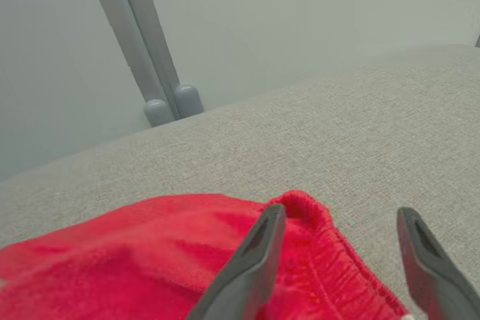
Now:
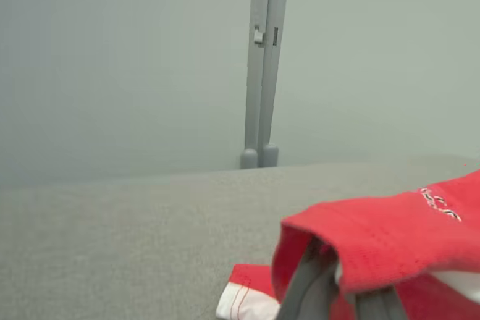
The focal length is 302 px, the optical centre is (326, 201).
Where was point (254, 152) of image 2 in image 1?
[161, 102]
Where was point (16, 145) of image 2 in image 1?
out of view
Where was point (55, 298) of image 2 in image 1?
out of view
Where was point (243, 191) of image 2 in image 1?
[60, 199]
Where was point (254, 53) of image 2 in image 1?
out of view
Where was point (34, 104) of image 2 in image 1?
out of view
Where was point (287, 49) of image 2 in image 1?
out of view
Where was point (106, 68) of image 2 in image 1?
out of view
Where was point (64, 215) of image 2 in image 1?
out of view
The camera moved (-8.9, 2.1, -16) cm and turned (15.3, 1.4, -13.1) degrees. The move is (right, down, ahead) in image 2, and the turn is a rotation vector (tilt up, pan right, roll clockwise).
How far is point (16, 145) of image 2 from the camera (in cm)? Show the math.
Same point in image 1: out of view, so can't triangulate
Estimated depth: about 48.1 cm
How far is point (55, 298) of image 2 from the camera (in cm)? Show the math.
Same point in image 1: out of view, so can't triangulate
Estimated depth: about 20.4 cm
